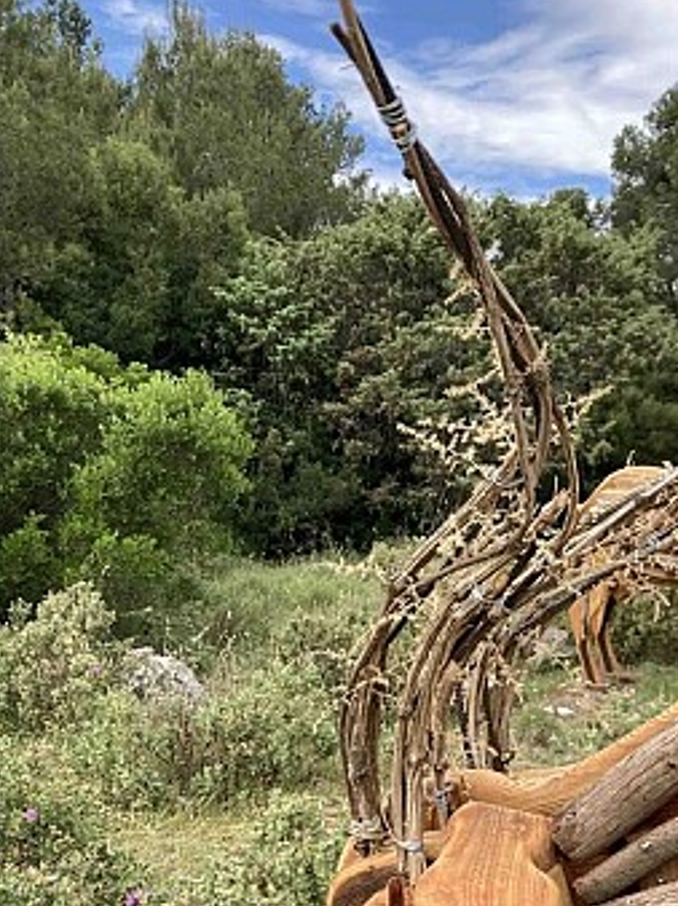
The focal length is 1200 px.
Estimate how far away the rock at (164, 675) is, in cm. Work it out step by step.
Opposite edges: (125, 678), (202, 685)
Physical size ≈ 33.5 cm
Size in the image = √((202 − 125)² + (685 − 678)²) = 77 px
Distance = focal length × physical size ÷ size in the image = 1200 × 33.5 ÷ 77 = 522.1 cm
